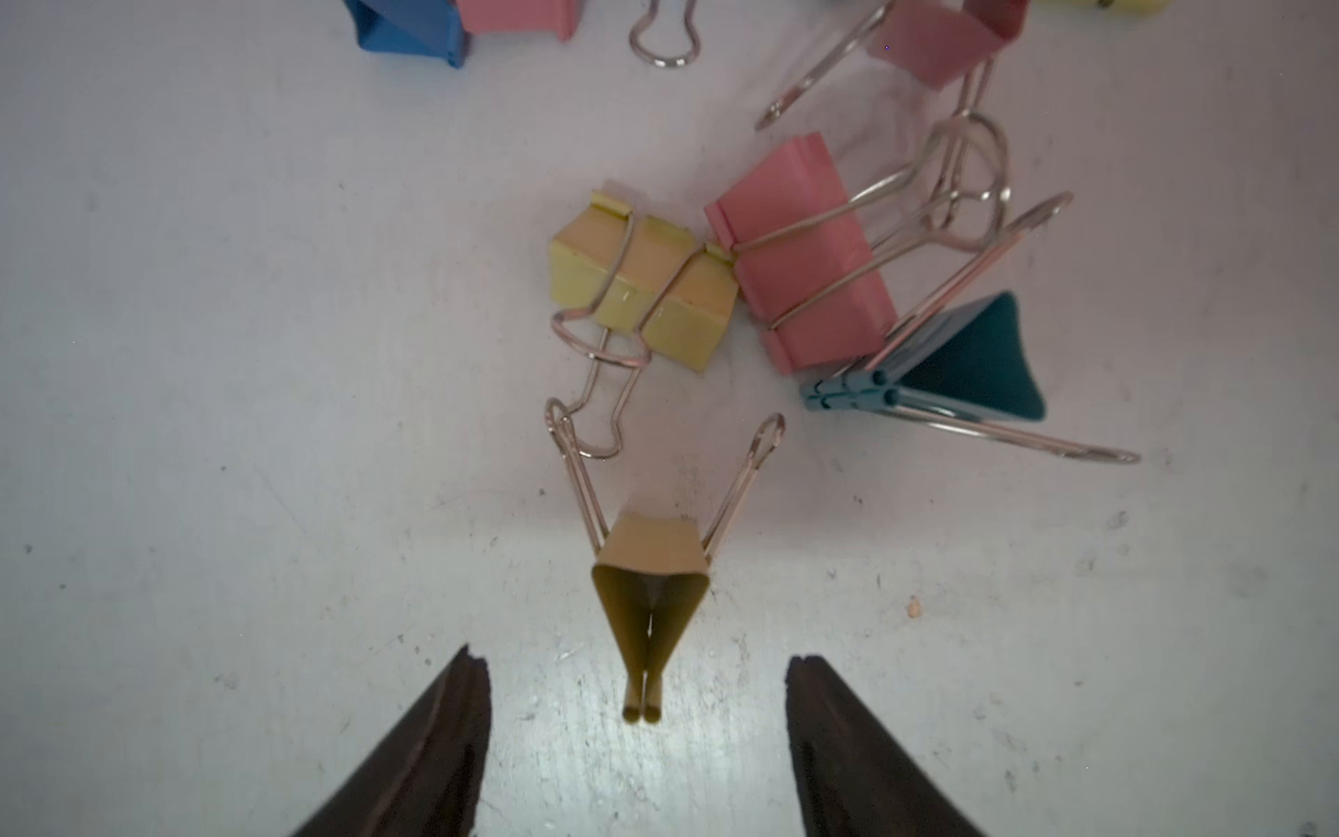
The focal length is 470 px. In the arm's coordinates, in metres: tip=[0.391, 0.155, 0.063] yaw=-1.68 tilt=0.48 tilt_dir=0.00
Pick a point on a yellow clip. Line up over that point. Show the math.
Yellow clip: pixel (650, 602)
Where the gripper would land: (654, 662)
Gap right in the image ≈ -0.001 m
Gap up in the image ≈ 0.012 m
Image right, in the arm's axes = (cos(yaw), sin(yaw)) = (cos(-1.68), sin(-1.68)) = (-0.109, -0.994)
Image up, in the arm's axes = (-sin(yaw), cos(yaw)) = (0.994, -0.109)
Move = gap right × image right + gap up × image up = -0.001 × (-0.109, -0.994) + 0.012 × (0.994, -0.109) = (0.012, 0.000) m
Goal = tip + move = (0.391, 0.155) + (0.012, 0.000) = (0.403, 0.155) m
Length of the move = √(0.012² + 0.000²) = 0.012 m
Already lined up (within 0.02 m)? 0.012 < 0.02, so yes
